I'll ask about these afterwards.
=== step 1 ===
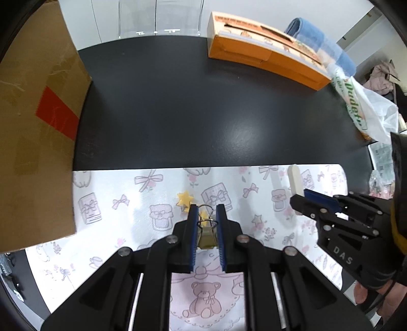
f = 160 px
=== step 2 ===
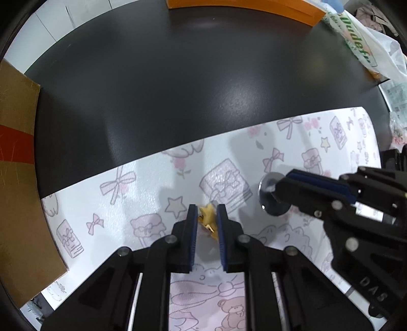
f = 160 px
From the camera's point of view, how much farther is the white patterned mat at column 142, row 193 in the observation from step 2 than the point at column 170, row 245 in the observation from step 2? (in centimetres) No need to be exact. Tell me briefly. 6 centimeters.
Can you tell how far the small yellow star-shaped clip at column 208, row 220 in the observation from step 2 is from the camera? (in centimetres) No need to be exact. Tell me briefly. Close to 12 centimeters.
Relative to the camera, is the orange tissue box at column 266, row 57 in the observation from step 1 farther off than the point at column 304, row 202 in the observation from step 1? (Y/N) Y
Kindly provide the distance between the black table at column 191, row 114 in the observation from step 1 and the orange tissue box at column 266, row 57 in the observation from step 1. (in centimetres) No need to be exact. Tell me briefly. roughly 22 centimeters
